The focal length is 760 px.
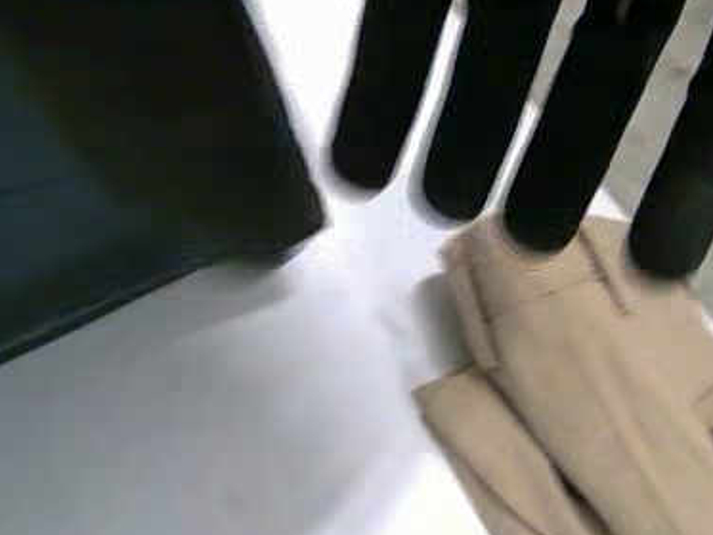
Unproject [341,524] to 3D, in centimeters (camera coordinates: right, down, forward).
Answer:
(-0.5, 8.3, 24.2)

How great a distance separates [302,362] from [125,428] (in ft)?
0.249

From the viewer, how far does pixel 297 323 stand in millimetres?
285

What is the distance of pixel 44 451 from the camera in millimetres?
197

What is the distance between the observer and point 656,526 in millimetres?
257

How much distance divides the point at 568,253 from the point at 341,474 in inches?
4.84

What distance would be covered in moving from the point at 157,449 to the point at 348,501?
0.068 m

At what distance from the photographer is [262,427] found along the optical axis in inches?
9.68

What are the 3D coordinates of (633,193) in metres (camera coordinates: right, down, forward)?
(0.239, -0.064, 0.635)

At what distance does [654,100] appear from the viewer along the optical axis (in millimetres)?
602

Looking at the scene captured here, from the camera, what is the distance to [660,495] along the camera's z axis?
26.0 cm

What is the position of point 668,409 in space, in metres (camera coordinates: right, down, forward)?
(0.118, 0.054, 0.275)

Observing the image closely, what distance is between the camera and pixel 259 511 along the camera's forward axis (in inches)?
8.90

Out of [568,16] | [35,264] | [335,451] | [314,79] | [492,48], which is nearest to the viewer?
[492,48]

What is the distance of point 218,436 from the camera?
0.233m

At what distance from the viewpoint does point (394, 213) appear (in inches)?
14.92

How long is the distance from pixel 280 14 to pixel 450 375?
227 mm

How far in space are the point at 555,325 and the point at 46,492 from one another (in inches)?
7.05

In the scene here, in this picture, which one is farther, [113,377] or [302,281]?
[302,281]

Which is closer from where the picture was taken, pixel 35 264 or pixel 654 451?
pixel 35 264

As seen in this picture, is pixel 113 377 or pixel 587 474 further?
pixel 587 474

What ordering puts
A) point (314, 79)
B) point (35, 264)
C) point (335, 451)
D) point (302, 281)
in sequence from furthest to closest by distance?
point (314, 79), point (302, 281), point (335, 451), point (35, 264)

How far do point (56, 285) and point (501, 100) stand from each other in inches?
5.70
